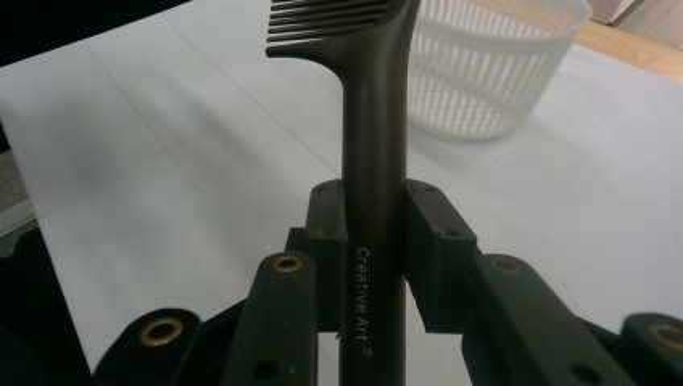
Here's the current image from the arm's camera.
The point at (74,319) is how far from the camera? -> approximately 22 centimetres
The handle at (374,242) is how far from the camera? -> approximately 9 centimetres
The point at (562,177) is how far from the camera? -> approximately 27 centimetres
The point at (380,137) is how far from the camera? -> approximately 8 centimetres
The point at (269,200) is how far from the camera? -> approximately 27 centimetres
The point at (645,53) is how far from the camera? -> approximately 39 centimetres
